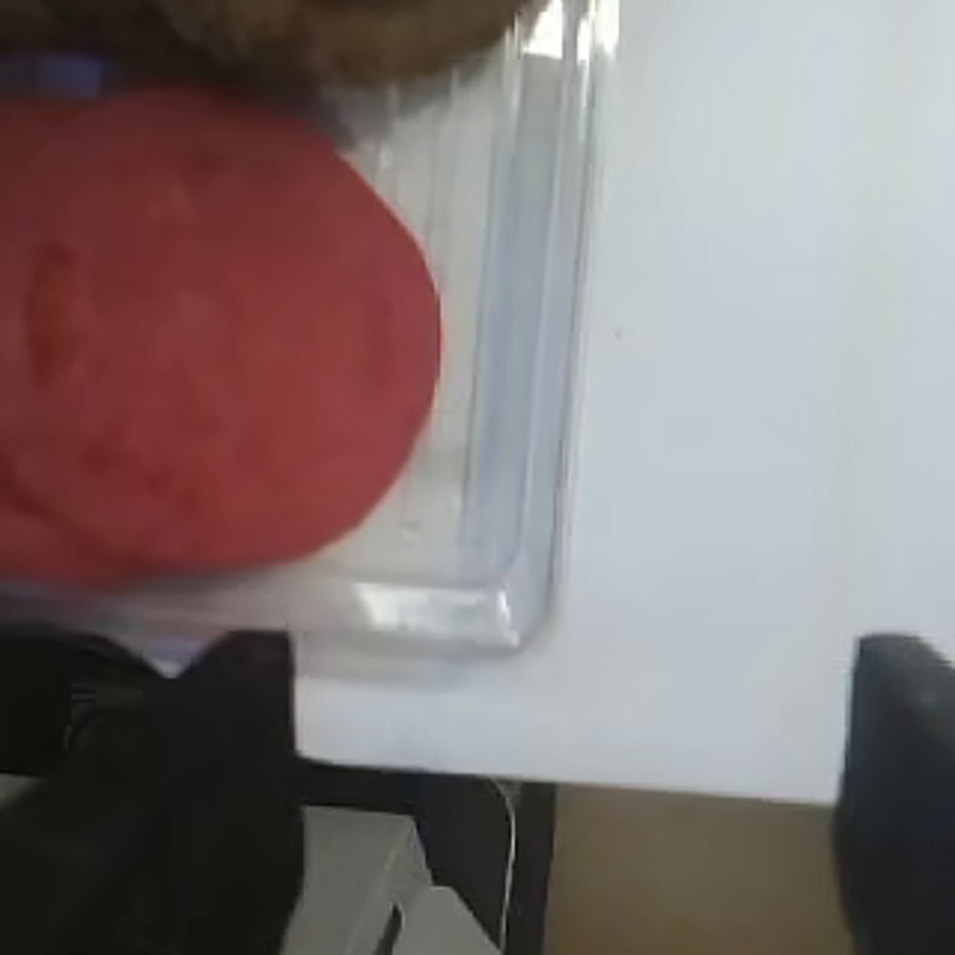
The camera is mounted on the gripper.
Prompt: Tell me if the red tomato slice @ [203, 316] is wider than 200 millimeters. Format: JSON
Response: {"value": false}

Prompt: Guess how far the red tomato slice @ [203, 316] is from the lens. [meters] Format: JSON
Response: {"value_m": 0.240}

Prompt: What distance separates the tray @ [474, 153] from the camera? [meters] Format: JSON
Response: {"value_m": 0.272}

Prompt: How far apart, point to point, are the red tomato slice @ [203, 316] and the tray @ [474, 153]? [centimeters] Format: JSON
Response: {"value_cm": 6.3}

